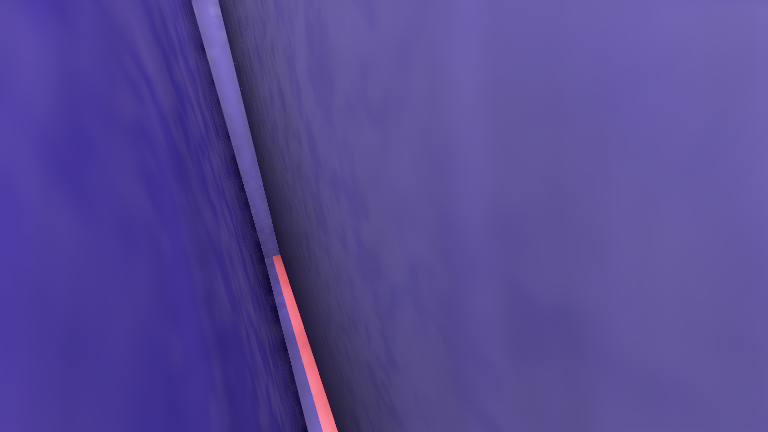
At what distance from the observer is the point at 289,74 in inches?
12.93

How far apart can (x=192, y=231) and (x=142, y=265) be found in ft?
0.21

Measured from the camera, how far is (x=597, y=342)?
76 millimetres

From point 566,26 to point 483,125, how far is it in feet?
0.11

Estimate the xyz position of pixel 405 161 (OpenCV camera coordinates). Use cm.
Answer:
(1.1, -2.7, 14.2)

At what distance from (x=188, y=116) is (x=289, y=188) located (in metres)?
0.38

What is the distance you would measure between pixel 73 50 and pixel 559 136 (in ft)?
0.38

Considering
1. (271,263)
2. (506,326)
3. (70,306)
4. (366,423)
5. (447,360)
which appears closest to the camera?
(70,306)

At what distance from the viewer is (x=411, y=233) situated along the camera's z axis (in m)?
0.15

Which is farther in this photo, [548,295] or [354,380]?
[354,380]

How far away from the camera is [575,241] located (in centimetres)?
7.4

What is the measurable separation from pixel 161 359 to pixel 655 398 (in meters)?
0.12

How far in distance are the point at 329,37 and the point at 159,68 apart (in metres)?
0.10

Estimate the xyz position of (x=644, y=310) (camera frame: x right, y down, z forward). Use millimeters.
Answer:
(59, 21, 64)

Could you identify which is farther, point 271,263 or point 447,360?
point 271,263

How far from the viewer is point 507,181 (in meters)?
0.09

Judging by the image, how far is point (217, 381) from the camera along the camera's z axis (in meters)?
0.10

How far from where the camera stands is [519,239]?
0.297ft

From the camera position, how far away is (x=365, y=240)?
22.9cm

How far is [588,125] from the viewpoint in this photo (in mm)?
65

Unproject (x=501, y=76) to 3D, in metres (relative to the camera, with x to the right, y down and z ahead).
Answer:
(0.034, -0.040, 0.082)

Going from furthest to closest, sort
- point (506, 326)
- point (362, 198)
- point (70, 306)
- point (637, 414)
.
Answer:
point (362, 198), point (506, 326), point (637, 414), point (70, 306)

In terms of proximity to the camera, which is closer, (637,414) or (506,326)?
(637,414)
